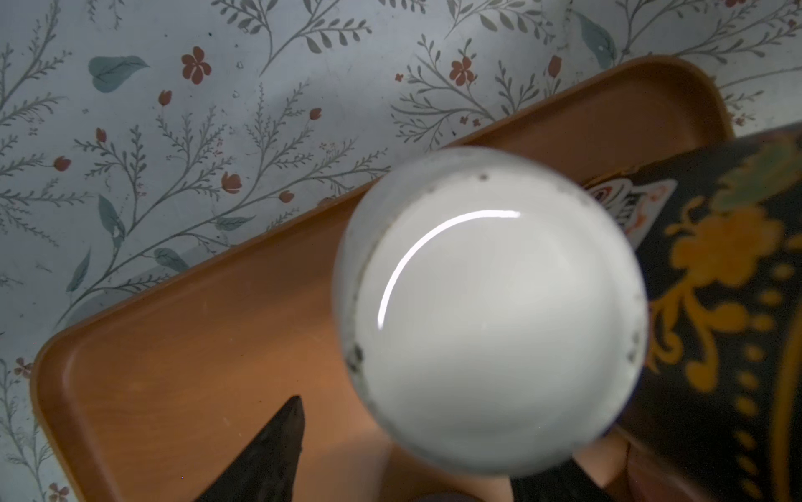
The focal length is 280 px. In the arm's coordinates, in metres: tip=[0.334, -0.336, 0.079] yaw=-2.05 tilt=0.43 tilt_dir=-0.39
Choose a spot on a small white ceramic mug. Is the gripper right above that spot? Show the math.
Small white ceramic mug: at (491, 314)
Where the gripper would land: (403, 345)
Offset right in the image ≈ 0.018 m
Offset up in the image ≈ 0.042 m
Image right, in the arm's axes = (cos(yaw), sin(yaw)) = (cos(-2.05), sin(-2.05)) = (-0.461, -0.887)
Image up, in the arm's axes = (-sin(yaw), cos(yaw)) = (0.887, -0.461)
Move = offset right * image right + offset up * image up = 0.018 * (-0.461, -0.887) + 0.042 * (0.887, -0.461) = (0.029, -0.035) m
Target = tip + move = (0.334, -0.336) + (0.029, -0.035) = (0.363, -0.371) m
Distance to move = sqrt(0.029^2 + (-0.035)^2) = 0.045 m
Lined up (within 0.02 m)? 0.045 >= 0.02, so no
